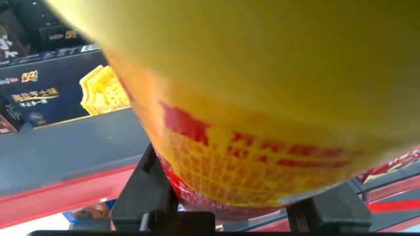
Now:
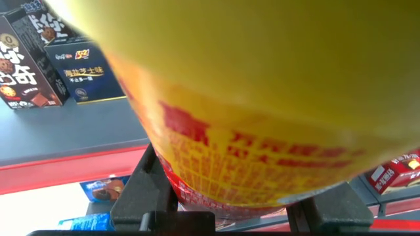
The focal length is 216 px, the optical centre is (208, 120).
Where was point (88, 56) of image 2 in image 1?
[37, 78]
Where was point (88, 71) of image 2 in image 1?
[41, 93]
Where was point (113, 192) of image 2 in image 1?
[95, 211]
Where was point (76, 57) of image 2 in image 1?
[23, 80]
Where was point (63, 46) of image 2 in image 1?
[6, 69]
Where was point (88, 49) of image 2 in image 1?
[36, 70]
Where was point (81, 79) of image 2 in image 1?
[33, 103]
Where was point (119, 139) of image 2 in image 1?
[81, 166]
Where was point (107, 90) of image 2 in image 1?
[66, 112]
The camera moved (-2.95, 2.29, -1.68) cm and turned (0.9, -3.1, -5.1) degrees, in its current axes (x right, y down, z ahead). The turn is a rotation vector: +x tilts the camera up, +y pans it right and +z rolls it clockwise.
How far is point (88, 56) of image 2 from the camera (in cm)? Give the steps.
Same point in image 1: (37, 78)
Lens distortion: small
With the camera's turn undone = (37, 78) rotated by (-0.9, 3.1, 5.1) degrees = (60, 69)
Parallax in x = 60 - 88 = -28 px
Pixels from centre = 60 - 208 = -148 px
Depth = (focal length * move right - pixels from centre * move ahead) / parallax = (216 * (-2.95) - (-148) * (-1.68)) / (-28) = (-637.2 - 248.64) / (-28) = -885.84 / (-28) = 31.6 cm
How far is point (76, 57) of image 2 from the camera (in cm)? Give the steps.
Same point in image 1: (23, 80)
Lens distortion: small
With the camera's turn undone = (23, 80) rotated by (-0.9, 3.1, 5.1) degrees = (47, 70)
Parallax in x = 47 - 76 = -29 px
Pixels from centre = 47 - 208 = -161 px
Depth = (focal length * move right - pixels from centre * move ahead) / parallax = (216 * (-2.95) - (-161) * (-1.68)) / (-29) = (-637.2 - 270.48) / (-29) = -907.68 / (-29) = 31.3 cm
